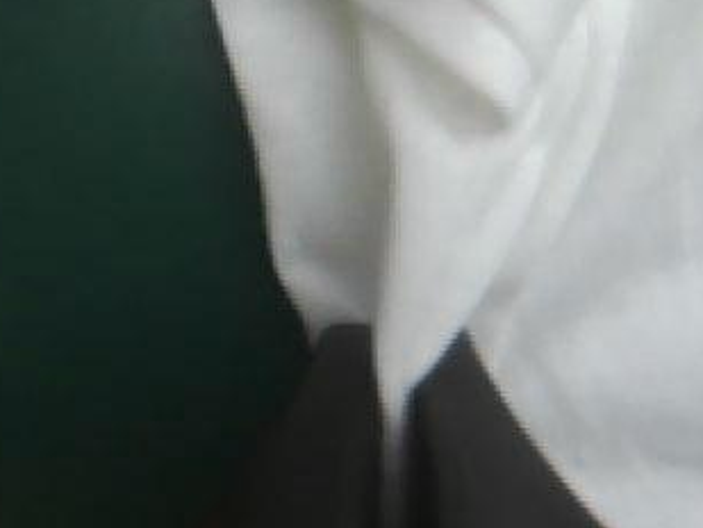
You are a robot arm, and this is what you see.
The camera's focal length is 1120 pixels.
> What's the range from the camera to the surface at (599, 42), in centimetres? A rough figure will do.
It's about 13 cm away.
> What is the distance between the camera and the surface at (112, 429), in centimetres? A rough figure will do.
Approximately 13 cm.
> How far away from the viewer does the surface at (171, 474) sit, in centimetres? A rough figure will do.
About 13 cm.
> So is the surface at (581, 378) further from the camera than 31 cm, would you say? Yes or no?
No
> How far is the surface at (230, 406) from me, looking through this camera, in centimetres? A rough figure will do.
I'd estimate 13 cm.
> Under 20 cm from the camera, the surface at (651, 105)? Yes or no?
Yes
